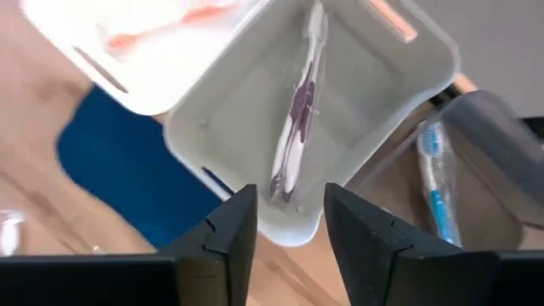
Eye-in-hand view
Is the gap between the fingertips and the dark grey bin near (x=492, y=145) smaller than 10 cm?
A. No
B. Yes
A. No
sideways offset the orange toothbrush near (x=201, y=14) vs gripper
A. right: 8 cm
B. left: 8 cm
B. left: 8 cm
How far above or below the gripper's pointing line does the white bin near (x=170, y=51) sit in the in-hand camera?
A. down: 5 cm
B. up: 5 cm
B. up: 5 cm
gripper has to go right for the pale grey bin near (x=365, y=93)?
A. No
B. Yes
B. Yes
Are the gripper fingertips closer than 10 cm to the purple toothbrush near (x=297, y=110)?
A. Yes
B. No
B. No
If the gripper were to line up with the white bin near (x=170, y=51), would it shift left or right?
A. left
B. right
A. left
In the direction the gripper is pointing, how far off is the orange toothbrush near (x=201, y=14)?
A. 20 cm
B. 14 cm
A. 20 cm
Ignoring left-right and up-down, how far ahead of the fingers along the gripper's axis is the white bin near (x=170, y=51)?
A. 19 cm
B. 12 cm
A. 19 cm
